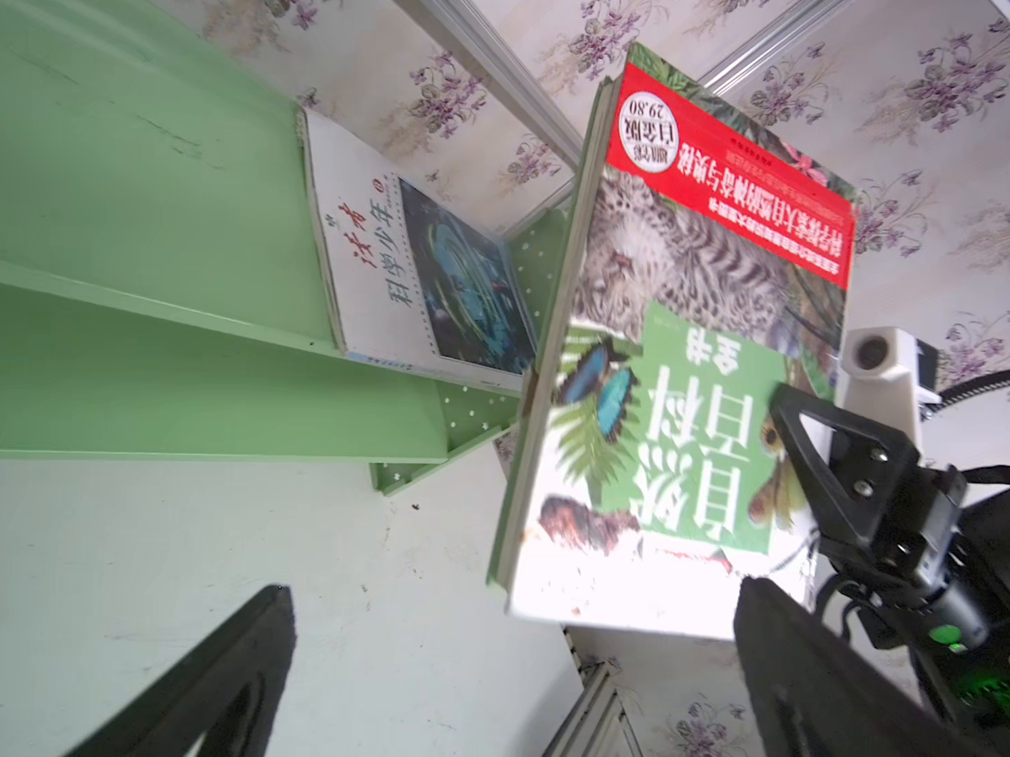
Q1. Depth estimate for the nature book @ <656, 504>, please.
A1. I'd say 22.6 centimeters.

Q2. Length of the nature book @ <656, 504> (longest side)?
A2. Looks like 26.3 centimeters.

